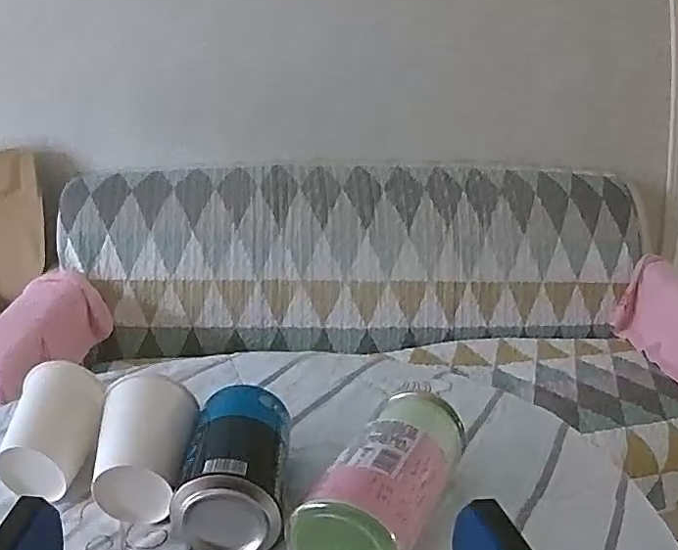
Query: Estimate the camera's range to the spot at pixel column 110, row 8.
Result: 140.1 cm
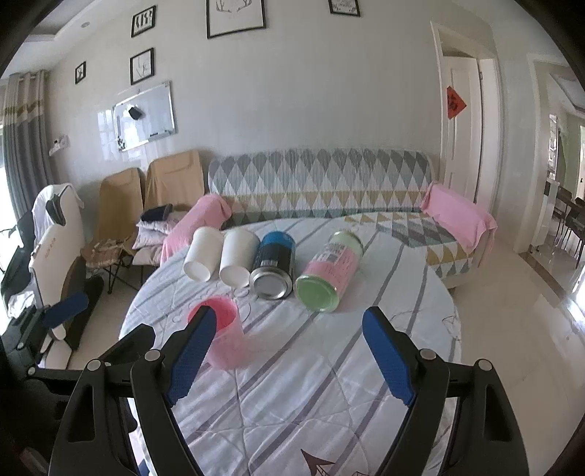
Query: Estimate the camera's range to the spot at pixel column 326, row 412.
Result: 17.8 cm
